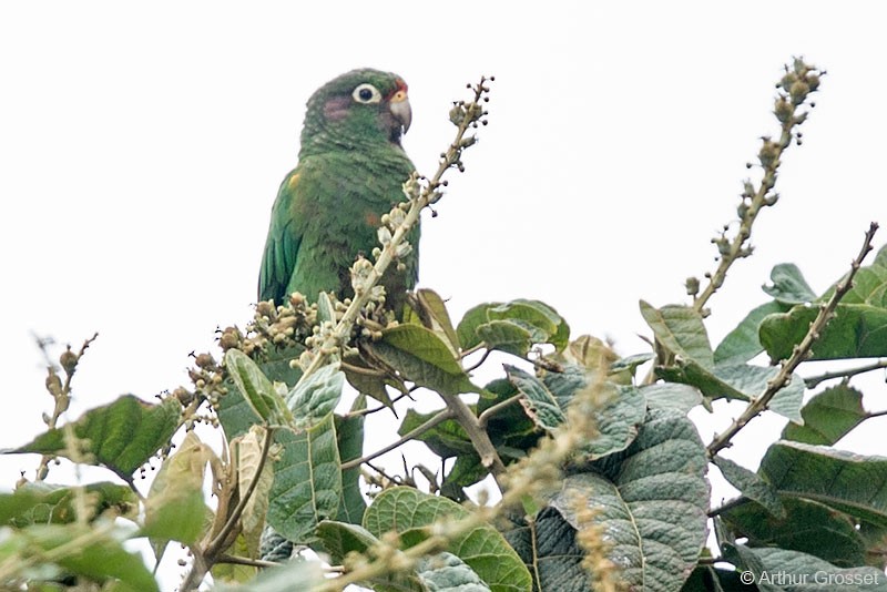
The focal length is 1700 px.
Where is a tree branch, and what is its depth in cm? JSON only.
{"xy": [796, 353], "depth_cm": 109.4}
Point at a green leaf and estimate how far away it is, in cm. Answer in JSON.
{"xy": [114, 435], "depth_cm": 101.3}
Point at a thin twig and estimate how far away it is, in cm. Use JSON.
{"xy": [766, 182], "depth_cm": 116.5}
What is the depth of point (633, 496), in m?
1.076
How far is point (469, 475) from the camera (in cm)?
118.5
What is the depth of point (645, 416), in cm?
110.7
